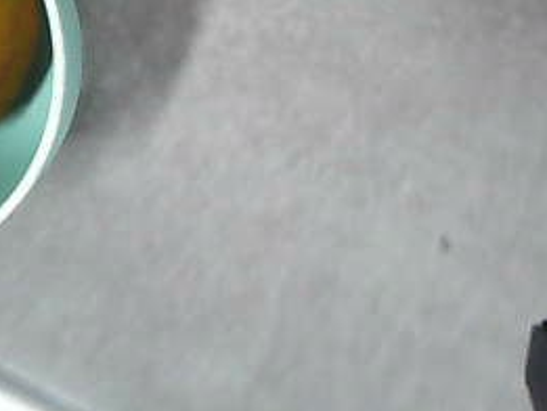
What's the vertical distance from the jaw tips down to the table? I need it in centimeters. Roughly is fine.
17

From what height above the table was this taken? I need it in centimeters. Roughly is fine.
29

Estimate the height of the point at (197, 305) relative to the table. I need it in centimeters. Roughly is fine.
0

